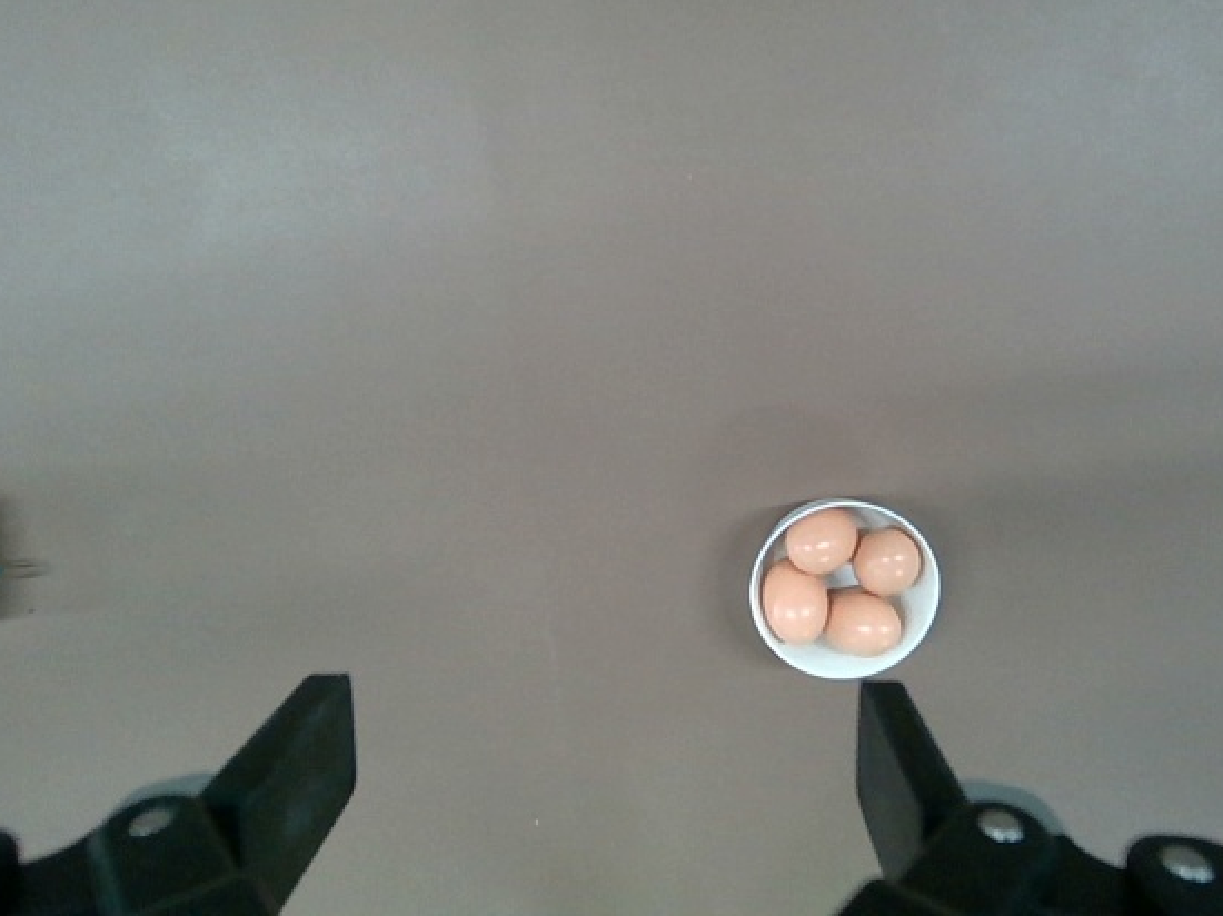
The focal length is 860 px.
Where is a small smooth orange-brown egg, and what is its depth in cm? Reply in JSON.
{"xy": [890, 559], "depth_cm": 52.7}
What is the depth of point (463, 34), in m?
0.53
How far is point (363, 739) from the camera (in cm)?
60.8
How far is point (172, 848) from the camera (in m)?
0.10
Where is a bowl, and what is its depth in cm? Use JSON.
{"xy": [814, 659], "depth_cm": 54.2}
